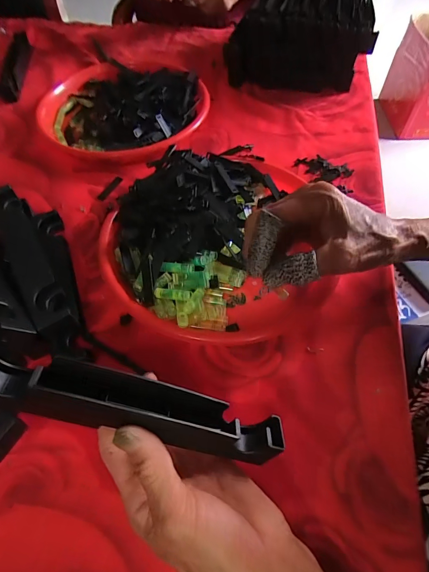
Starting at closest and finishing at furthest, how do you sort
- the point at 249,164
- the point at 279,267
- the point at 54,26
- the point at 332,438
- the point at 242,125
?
the point at 279,267, the point at 332,438, the point at 249,164, the point at 242,125, the point at 54,26

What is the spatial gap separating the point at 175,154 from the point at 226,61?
9.68 inches

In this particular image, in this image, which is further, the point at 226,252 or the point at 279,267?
the point at 226,252

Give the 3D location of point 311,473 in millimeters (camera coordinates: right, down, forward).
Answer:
(77, 149, 264)

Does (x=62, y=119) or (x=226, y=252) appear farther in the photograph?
(x=62, y=119)

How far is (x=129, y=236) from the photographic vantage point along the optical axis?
34.7cm

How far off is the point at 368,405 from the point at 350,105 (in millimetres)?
477

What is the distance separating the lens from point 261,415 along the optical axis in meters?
0.287

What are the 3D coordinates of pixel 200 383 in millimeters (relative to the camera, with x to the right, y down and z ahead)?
(-13, 90, 307)

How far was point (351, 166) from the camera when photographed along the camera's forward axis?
457mm

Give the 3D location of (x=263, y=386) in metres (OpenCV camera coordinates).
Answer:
(0.044, 0.091, 0.301)

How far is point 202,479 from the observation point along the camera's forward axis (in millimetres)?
223

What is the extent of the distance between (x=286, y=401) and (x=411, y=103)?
1534mm

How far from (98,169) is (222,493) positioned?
0.413 metres

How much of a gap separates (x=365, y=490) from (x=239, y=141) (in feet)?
1.438

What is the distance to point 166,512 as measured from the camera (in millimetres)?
175

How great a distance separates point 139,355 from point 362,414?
0.206 meters

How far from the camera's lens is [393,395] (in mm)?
297

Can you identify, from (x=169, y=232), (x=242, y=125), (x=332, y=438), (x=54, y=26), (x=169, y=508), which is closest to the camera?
(x=169, y=508)

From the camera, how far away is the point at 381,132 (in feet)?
4.624

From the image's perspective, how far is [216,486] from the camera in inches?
8.55

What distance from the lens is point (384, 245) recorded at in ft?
0.805

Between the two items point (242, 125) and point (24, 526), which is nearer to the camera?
point (24, 526)
